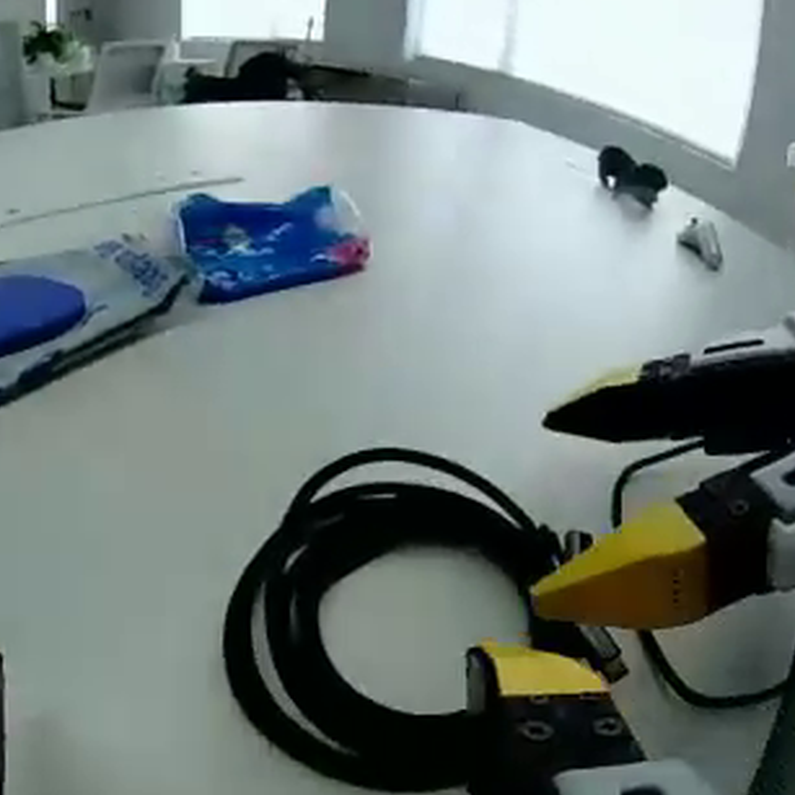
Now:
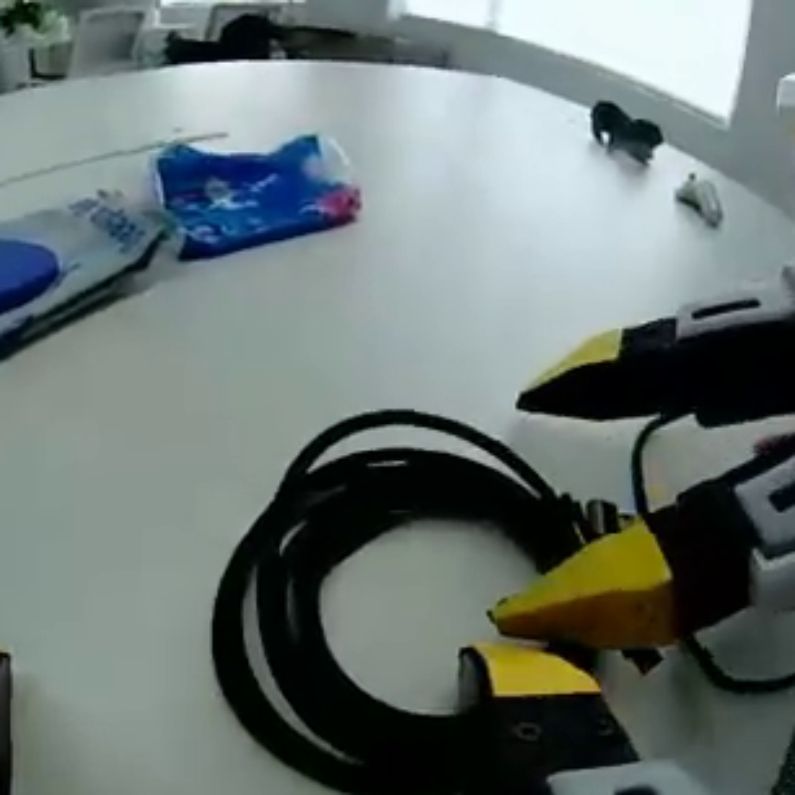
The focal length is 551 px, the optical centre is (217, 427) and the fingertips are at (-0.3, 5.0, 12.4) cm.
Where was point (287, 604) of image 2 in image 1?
[290, 617]
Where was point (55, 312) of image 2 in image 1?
[83, 348]
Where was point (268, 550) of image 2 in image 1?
[274, 569]
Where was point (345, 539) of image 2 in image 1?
[343, 561]
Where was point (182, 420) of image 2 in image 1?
[199, 453]
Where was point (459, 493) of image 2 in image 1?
[447, 523]
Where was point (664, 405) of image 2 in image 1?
[674, 429]
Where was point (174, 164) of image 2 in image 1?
[195, 211]
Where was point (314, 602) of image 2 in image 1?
[314, 615]
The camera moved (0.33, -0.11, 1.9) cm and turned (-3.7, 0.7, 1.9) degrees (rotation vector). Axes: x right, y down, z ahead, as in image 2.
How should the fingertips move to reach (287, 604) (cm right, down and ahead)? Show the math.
In image 1: (290, 617)
Lens distortion: too large to triangulate
Estimated depth ≈ 13.3 cm
Right of the camera ≈ 1.8 cm
Down from the camera ≈ 4.5 cm
Offset = (right, down, depth) - fingertips = (1.8, 4.5, 13.3) - (-0.3, 5.0, 12.4) = (2.1, -0.5, 0.9) cm
Between the fingers? maybe
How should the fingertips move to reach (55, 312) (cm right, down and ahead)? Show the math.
In image 1: (83, 348)
Lens distortion: too large to triangulate
Estimated depth ≈ 23.4 cm
Right of the camera ≈ -7.2 cm
Down from the camera ≈ -5.1 cm
Offset = (right, down, depth) - fingertips = (-7.2, -5.1, 23.4) - (-0.3, 5.0, 12.4) = (-6.9, -10.1, 11.0) cm
Between the fingers? no
